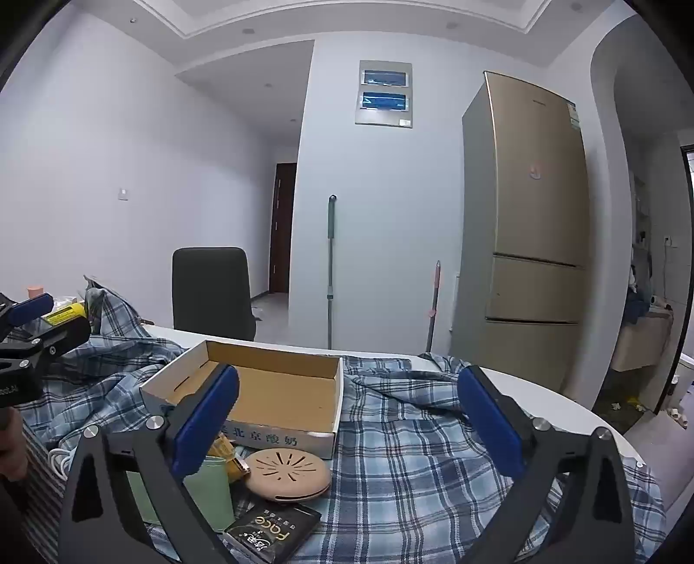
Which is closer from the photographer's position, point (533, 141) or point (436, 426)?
point (436, 426)

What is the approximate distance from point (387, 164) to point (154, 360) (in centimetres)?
140.6

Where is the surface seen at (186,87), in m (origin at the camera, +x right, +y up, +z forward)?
(-1.450, 1.849, 1.569)

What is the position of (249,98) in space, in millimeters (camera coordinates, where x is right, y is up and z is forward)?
(-1038, 2061, 2191)

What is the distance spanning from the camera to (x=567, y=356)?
2.947 ft

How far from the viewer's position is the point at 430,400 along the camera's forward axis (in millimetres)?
328

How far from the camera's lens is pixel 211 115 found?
6.868ft

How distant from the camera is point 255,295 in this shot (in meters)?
3.983

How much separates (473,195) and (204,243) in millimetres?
2525

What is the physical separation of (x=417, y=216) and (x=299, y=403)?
4.151 ft

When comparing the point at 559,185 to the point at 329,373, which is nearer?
the point at 329,373

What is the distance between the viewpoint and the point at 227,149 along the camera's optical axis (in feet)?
8.501

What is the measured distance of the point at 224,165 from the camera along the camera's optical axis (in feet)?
8.544

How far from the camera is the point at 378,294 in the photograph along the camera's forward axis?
4.833 feet

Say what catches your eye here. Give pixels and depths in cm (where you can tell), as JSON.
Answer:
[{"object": "round beige disc", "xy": [289, 473], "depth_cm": 18.7}, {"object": "black face-mask packet", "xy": [273, 536]}, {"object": "green cup", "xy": [208, 486]}, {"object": "white table", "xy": [564, 404]}]

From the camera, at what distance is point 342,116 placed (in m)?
1.326

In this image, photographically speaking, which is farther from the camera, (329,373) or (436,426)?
(329,373)

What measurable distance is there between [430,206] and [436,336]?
738 mm
